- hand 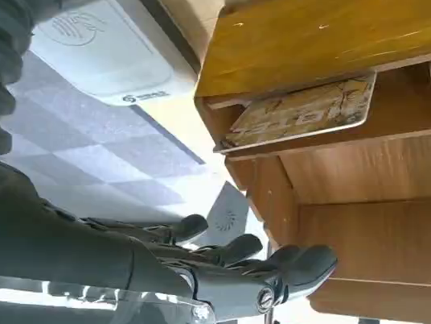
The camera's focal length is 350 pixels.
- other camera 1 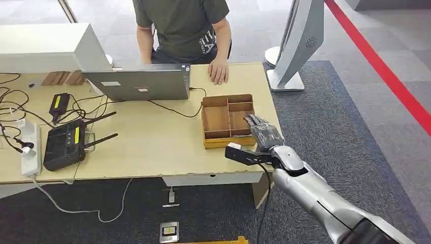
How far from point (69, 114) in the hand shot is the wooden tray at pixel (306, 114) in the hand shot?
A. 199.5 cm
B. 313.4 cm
A.
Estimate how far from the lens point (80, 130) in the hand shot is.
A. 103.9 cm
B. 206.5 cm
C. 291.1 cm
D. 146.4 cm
B.
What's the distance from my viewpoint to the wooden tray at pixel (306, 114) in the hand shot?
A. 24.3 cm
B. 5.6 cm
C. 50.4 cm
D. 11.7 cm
D.
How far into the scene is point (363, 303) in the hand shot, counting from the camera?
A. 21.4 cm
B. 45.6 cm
A.
